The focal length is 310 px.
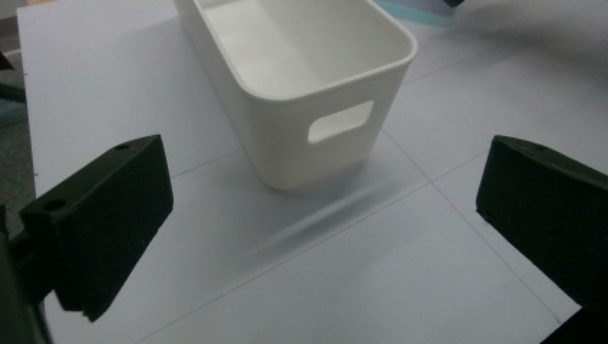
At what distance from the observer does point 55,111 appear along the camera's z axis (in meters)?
0.256

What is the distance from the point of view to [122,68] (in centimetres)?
28.9

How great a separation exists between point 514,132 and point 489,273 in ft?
0.428

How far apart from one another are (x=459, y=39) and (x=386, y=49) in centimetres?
19.5

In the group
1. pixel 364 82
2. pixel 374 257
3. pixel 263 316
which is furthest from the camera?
pixel 374 257

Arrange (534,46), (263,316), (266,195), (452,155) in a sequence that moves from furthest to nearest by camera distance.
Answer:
(534,46)
(452,155)
(266,195)
(263,316)

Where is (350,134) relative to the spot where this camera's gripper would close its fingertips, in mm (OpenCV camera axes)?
(23, -18, 81)

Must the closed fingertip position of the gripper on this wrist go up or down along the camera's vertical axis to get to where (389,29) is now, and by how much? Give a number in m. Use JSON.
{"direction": "up", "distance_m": 0.077}

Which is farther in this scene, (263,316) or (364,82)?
(263,316)

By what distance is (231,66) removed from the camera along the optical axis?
5.88 inches

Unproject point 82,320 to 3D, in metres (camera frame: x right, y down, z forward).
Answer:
(-0.123, 0.082, 0.171)

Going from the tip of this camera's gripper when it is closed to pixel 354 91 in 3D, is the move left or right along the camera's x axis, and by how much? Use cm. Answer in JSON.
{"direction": "right", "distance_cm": 2.0}

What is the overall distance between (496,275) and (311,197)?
12.6 centimetres

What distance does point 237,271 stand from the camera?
0.188 m

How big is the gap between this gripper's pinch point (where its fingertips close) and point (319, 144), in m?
0.073

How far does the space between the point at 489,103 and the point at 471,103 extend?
1.7cm

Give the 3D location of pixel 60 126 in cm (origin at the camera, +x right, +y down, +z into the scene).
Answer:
(-19.4, -3.6, 24.6)

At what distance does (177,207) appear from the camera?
210mm

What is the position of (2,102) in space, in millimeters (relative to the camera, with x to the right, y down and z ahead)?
(-1105, -255, 1133)

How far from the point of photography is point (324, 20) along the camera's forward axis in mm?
238

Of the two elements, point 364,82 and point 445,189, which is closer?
point 364,82

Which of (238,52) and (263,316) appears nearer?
(263,316)

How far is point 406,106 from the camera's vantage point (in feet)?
0.885

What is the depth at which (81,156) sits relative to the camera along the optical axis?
0.758 feet

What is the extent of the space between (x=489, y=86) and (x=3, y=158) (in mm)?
1394

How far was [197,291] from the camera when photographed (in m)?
0.180

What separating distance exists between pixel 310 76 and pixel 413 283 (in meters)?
0.192
